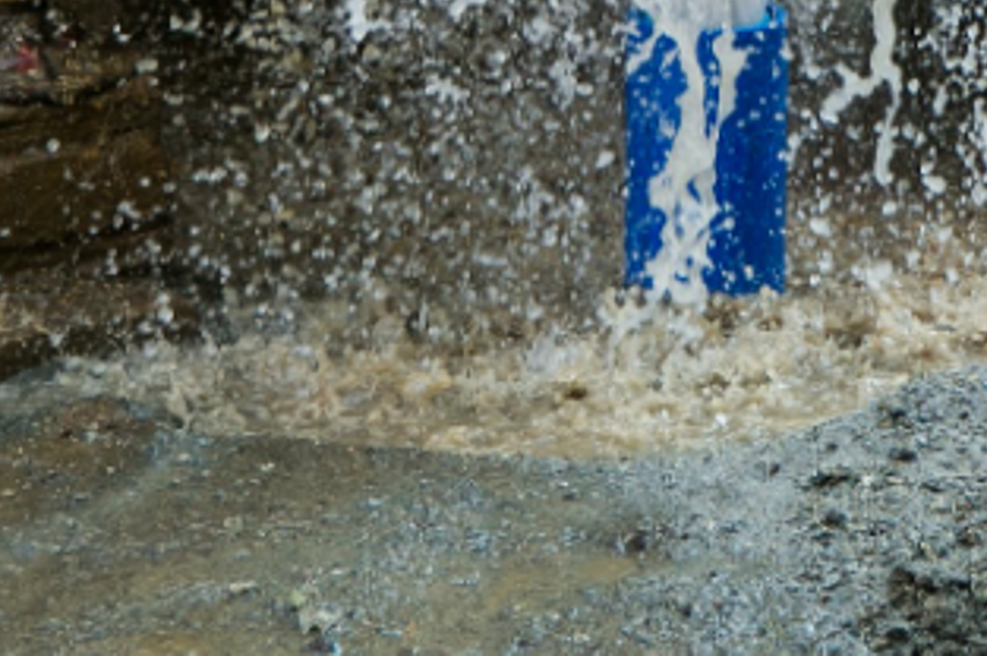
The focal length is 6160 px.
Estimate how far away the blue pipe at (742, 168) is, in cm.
713.7
